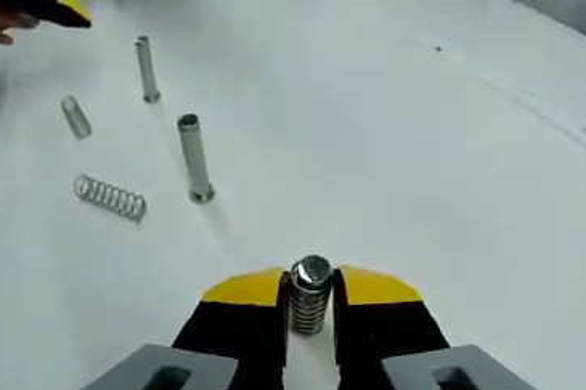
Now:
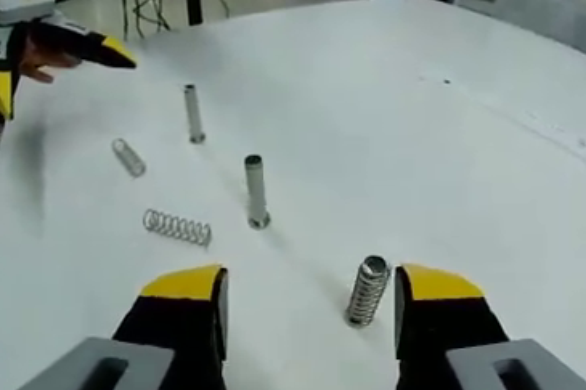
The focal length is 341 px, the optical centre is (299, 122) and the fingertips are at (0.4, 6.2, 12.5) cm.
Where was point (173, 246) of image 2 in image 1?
[104, 218]
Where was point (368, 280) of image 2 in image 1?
[301, 288]
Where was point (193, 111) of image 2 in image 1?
[147, 68]
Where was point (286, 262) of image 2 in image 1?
[225, 245]
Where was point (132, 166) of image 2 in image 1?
[78, 126]
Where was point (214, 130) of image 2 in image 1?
[172, 89]
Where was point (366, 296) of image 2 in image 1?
[304, 304]
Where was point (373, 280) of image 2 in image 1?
[307, 289]
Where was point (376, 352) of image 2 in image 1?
[319, 367]
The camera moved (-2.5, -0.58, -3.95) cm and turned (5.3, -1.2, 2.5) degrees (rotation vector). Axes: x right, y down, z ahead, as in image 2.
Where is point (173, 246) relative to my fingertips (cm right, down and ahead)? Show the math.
Same point in image 1: (104, 218)
Lens distortion: too large to triangulate
Depth ≈ 21.6 cm
Right of the camera ≈ -8.9 cm
Down from the camera ≈ 8.7 cm
Offset = (right, down, depth) - fingertips = (-8.9, 8.7, 21.6) - (0.4, 6.2, 12.5) = (-9.3, 2.5, 9.1) cm
Between the fingers? no
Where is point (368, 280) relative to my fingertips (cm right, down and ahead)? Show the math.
Same point in image 1: (301, 288)
Lens distortion: too large to triangulate
Depth ≈ 14.7 cm
Right of the camera ≈ 3.3 cm
Down from the camera ≈ 7.5 cm
Offset = (right, down, depth) - fingertips = (3.3, 7.5, 14.7) - (0.4, 6.2, 12.5) = (2.9, 1.3, 2.2) cm
Between the fingers? no
